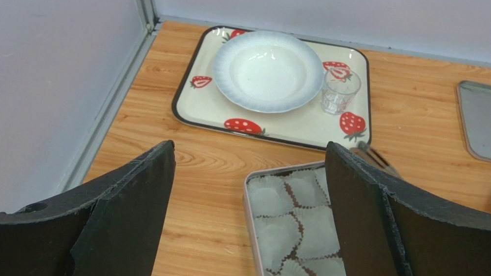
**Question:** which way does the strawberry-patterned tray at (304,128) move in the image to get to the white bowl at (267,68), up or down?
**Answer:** Up.

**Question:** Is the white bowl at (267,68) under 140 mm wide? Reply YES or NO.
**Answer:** NO.

